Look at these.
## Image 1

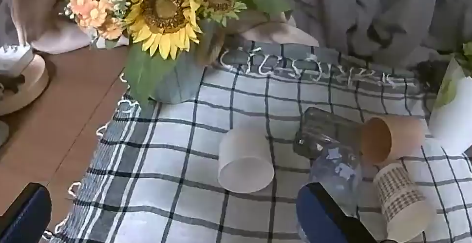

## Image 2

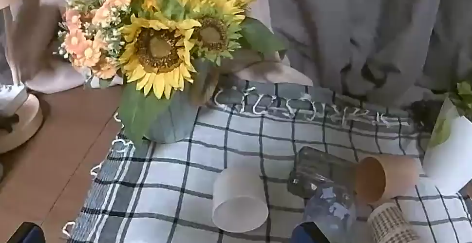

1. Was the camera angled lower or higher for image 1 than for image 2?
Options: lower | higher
lower
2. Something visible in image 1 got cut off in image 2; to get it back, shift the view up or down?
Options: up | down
down
